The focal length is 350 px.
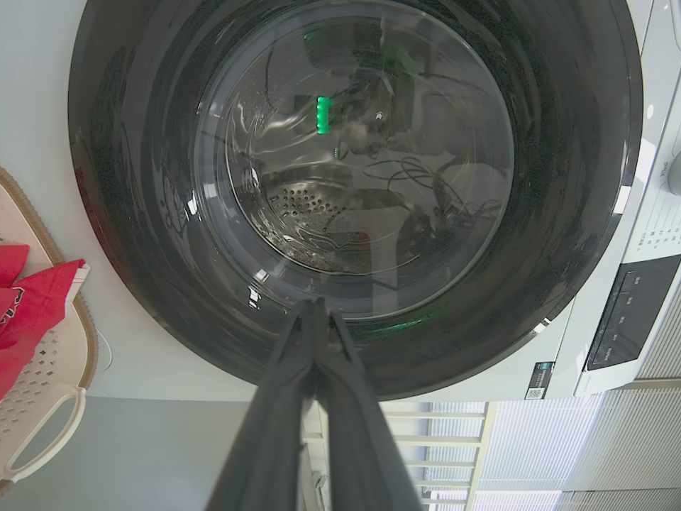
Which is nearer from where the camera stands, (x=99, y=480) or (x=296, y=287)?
(x=296, y=287)

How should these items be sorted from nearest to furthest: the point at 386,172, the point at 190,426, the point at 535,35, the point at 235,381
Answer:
the point at 535,35 → the point at 386,172 → the point at 235,381 → the point at 190,426

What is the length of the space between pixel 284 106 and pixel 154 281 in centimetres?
19.8

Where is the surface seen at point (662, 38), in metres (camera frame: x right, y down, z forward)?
(0.237, -0.159, 0.247)

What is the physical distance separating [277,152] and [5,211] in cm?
25.3

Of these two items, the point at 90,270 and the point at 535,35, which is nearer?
the point at 535,35

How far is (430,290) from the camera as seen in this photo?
347mm

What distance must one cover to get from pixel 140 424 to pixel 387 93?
705 mm

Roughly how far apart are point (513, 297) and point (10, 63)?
483 mm

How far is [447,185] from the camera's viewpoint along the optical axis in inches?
12.57

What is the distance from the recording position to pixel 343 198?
13.14 inches

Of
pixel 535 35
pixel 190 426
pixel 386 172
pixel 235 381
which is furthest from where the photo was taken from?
pixel 190 426

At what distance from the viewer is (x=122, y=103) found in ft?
0.810

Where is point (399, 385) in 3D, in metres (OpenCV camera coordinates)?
(0.060, 0.134, 0.364)

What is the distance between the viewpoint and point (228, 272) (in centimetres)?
33.7

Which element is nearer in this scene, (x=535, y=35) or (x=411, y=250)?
(x=535, y=35)

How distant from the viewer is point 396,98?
29.3cm

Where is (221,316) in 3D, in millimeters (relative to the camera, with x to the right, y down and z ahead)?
(-118, 60, 339)

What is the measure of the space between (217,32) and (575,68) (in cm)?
25.5

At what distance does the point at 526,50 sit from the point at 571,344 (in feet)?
1.001

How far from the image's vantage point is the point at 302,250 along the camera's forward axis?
14.02 inches

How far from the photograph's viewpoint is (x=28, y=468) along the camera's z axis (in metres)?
0.276

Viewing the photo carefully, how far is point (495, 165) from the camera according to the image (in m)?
0.305
